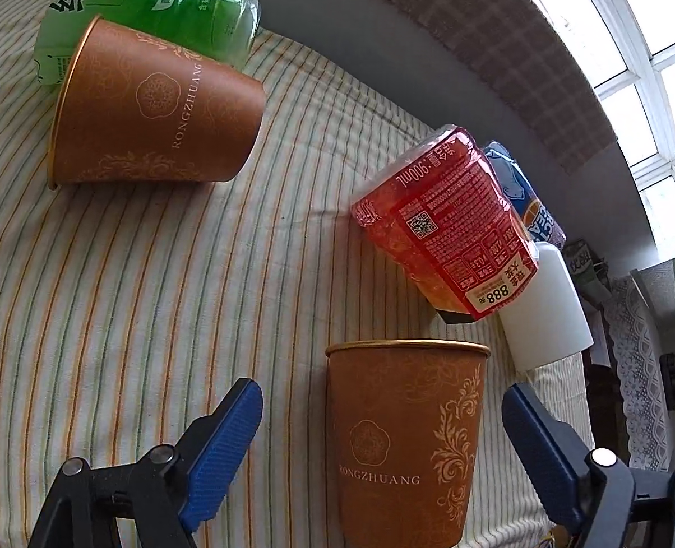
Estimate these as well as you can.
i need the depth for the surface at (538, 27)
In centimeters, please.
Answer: Around 28.8 centimeters.
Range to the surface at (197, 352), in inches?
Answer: It's about 5.1 inches away.
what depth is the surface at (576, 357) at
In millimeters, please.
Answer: Depth: 370 millimeters.
